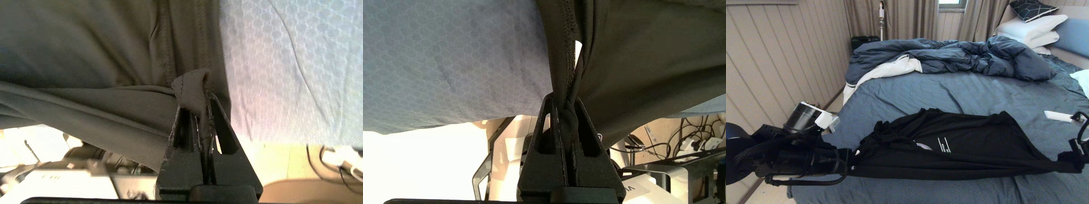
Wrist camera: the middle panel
**I need to know: is the surface at (611, 64) nearer the camera than the surface at (709, 170) is? Answer yes or no.**
yes

**Give the depth of the garment near (646, 56) relative to the camera.**
~20.3 centimetres

**What's the distance to the surface at (418, 45) from the camera position?**
~15.2 centimetres

**Which is further into the scene, the surface at (691, 188) or the surface at (386, 49)?**
the surface at (691, 188)

**Tell me how far into the scene the surface at (447, 56) sits, measured from the camera.**
~16.2 centimetres

**How far does the surface at (525, 40) lie from the point of view of this shot?**
~17.3 centimetres

